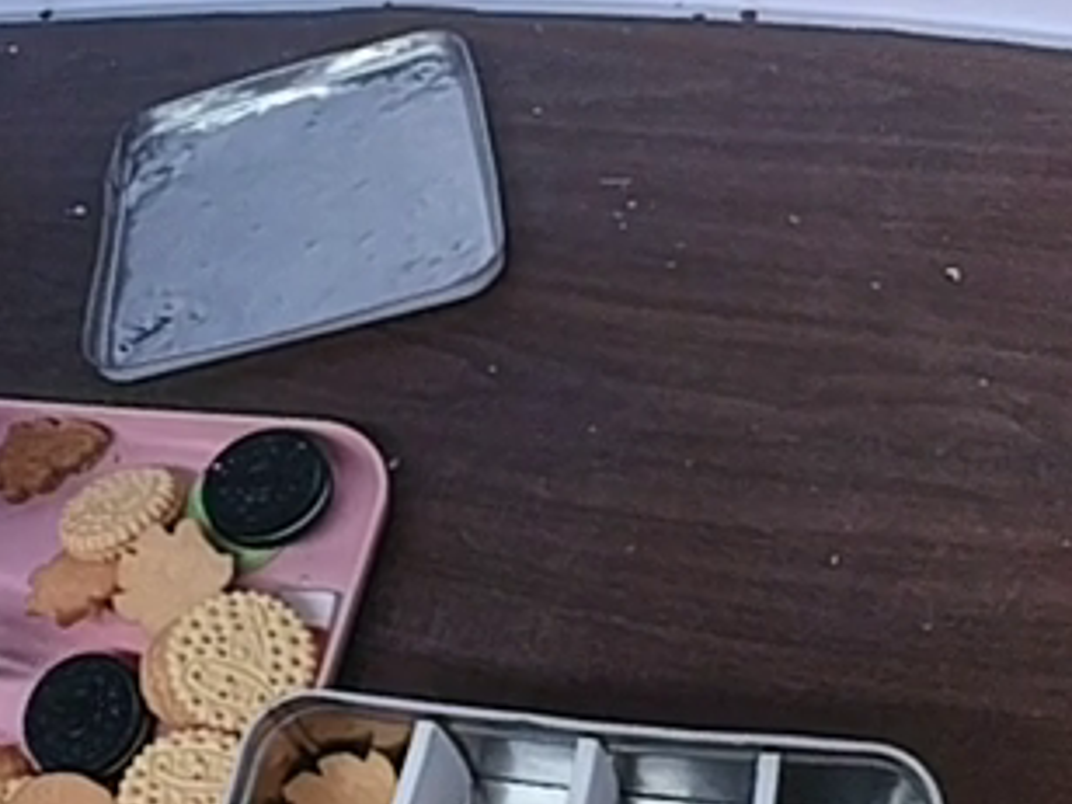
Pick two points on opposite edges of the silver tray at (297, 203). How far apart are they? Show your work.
Physical span ≈ 18.8 cm
Opposite edges: (103, 250), (491, 153)
Apparent span = √((491 − 103)² + (250 − 153)²) = 400 px
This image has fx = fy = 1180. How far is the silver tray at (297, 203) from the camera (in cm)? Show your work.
Distance from the camera = focal length × physical span ÷ apparent span = 1180 × 18.8 ÷ 400 = 55.5 cm
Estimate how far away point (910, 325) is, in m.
0.411
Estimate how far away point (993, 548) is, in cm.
34.5
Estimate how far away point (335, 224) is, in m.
0.519
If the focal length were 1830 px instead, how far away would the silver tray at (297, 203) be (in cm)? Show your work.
Distance from the camera = focal length × physical span ÷ apparent span = 1830 × 18.8 ÷ 400 = 86.0 cm
